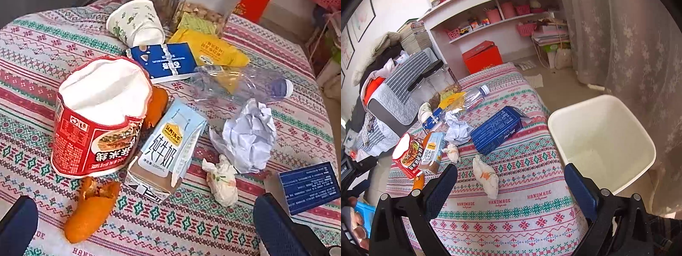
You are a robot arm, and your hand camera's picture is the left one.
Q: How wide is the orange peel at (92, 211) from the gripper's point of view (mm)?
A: 31 millimeters
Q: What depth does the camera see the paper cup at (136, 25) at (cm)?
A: 37.0 centimeters
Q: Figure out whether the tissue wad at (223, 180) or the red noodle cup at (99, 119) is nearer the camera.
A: The red noodle cup
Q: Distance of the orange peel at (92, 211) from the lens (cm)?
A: 23.8 centimeters
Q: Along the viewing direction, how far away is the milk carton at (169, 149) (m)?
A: 0.293 meters
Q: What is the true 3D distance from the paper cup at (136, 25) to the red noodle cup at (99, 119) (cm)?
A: 20.5 centimeters
